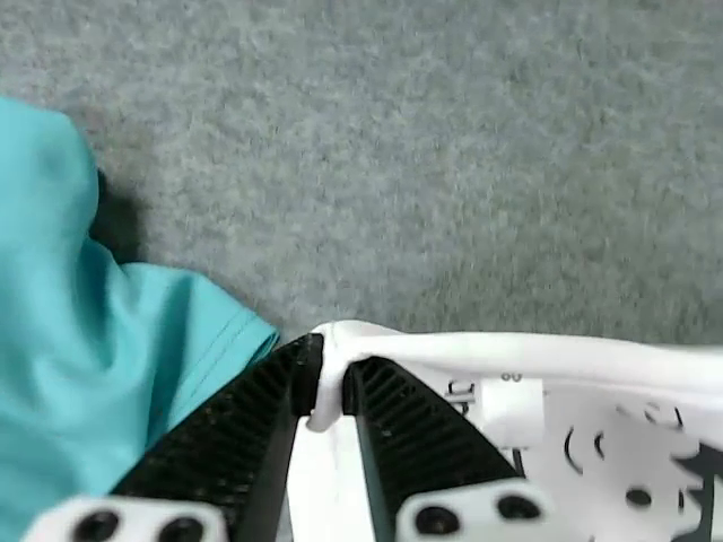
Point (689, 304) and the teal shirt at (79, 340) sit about 26 cm from each other.
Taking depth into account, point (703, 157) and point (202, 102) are 25 cm apart.
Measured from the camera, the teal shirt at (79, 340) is 20 cm away.
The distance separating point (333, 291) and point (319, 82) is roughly 11 cm.
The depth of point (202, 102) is 26 cm.
